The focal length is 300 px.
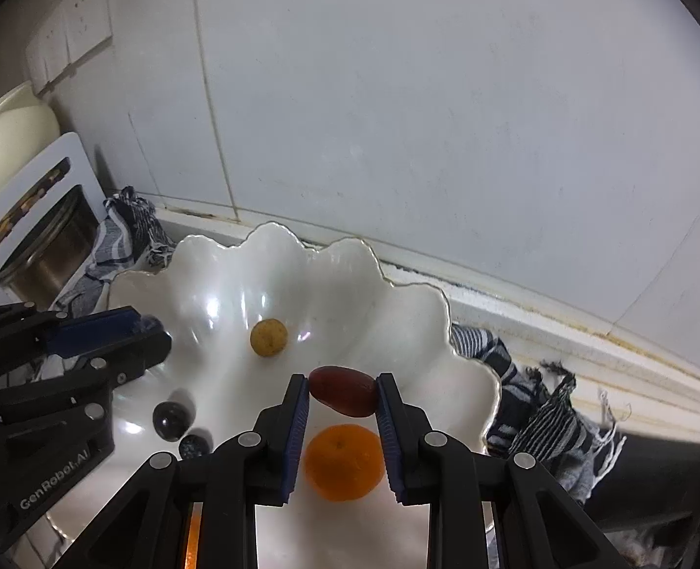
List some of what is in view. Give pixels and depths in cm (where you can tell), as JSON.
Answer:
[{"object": "red date", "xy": [343, 390], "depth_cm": 11.2}, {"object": "scalloped white bowl", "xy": [385, 277]}, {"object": "orange", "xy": [343, 463], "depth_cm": 13.6}]

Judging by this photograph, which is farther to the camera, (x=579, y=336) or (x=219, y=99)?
(x=579, y=336)

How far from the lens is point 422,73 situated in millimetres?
121

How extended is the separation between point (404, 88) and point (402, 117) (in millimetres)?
18

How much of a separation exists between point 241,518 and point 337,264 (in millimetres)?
171

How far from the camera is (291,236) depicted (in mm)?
210

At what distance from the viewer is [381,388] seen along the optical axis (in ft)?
0.35

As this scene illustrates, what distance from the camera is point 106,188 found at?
0.946 ft

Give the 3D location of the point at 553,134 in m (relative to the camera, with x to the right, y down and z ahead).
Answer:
(0.105, -0.079, 0.115)

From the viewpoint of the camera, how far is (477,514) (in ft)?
0.15

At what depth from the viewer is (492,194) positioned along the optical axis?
0.517 ft

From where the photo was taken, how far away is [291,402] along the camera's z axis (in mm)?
98

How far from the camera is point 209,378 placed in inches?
7.78

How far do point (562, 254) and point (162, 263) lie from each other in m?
0.34

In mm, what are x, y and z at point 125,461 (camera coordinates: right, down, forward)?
(-158, 122, 140)

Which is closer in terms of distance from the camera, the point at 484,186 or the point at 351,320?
the point at 484,186

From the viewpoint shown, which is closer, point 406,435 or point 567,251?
point 406,435

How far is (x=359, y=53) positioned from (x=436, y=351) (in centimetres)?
17.5
